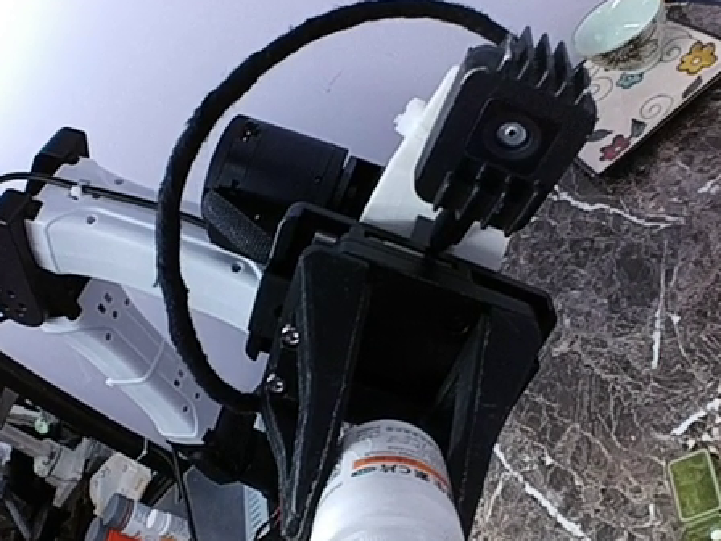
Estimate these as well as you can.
| lens-to-surface at 111,334 distance | 0.406 metres. |
| measured depth of the surface at 66,501 | 1.204 metres. |
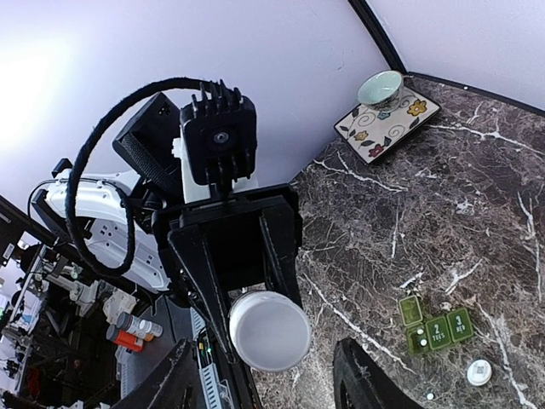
| lens-to-surface at 261,64 distance | 0.631 metres. |
| measured depth of the surface at 239,158 | 0.153 metres. |
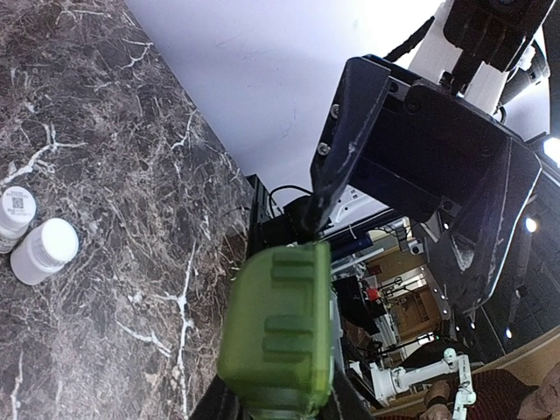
| lens-to-surface at 163,168 distance | 0.403 metres. |
| measured depth of the surface at 212,322 | 0.356 metres. |
